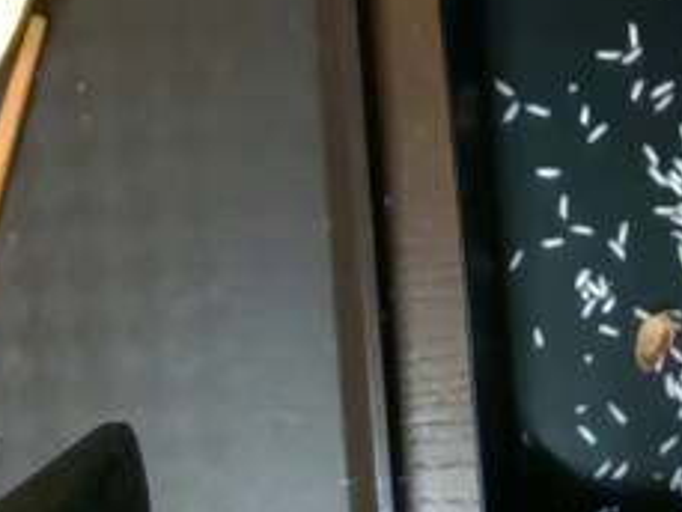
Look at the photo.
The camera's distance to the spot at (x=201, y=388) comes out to 11.7 in.
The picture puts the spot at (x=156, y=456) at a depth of 11.9 in.
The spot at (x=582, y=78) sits 10.4 in from the camera.
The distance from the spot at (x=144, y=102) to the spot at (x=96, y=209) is 1.4 in.
